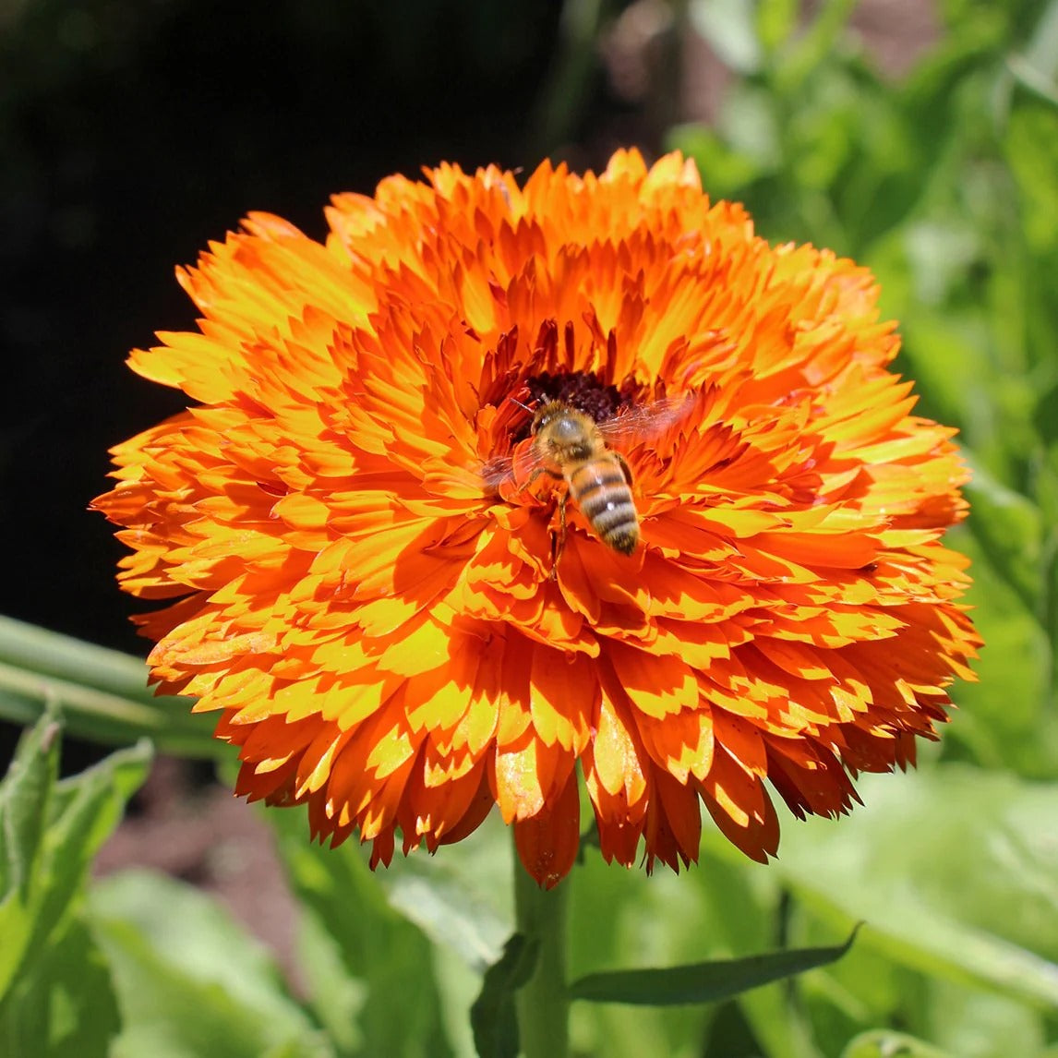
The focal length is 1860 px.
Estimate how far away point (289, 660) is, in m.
0.13
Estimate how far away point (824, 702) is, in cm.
13.5
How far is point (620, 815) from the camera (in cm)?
13.2
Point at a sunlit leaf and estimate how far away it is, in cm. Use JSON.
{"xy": [702, 978], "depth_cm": 15.2}
